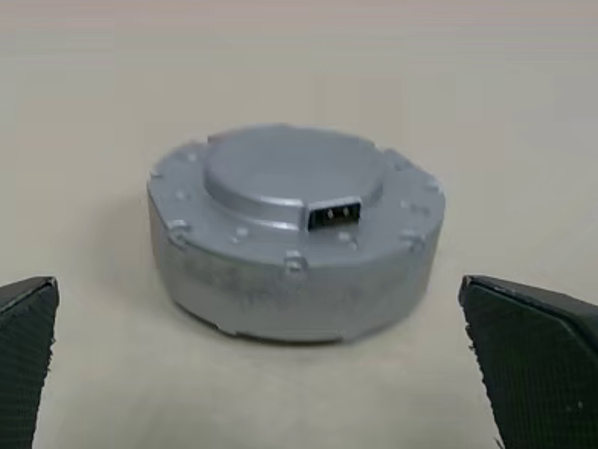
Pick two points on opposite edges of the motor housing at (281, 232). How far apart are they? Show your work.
True span ≈ 8.7 cm
Endpoints: (150, 216), (433, 252)
Span in pixels = √((433 − 150)² + (252 − 216)²) = 285 px
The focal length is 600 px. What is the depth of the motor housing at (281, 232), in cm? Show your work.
Depth = focal length × true span / span in pixels = 600 × 8.7 / 285 = 18.3 cm
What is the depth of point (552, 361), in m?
0.075
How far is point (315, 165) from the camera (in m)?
0.191
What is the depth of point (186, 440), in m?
0.147
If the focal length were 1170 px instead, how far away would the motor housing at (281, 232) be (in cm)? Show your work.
Depth = focal length × true span / span in pixels = 1170 × 8.7 / 285 = 35.7 cm
